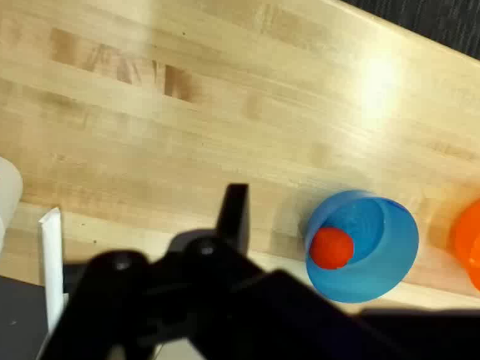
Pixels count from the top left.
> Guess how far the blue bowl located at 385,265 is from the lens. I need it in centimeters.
About 50 centimeters.
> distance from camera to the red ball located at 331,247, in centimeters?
Roughly 45 centimeters.
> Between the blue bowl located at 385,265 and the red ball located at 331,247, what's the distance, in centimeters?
Around 8 centimeters.
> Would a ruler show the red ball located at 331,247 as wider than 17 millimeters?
yes
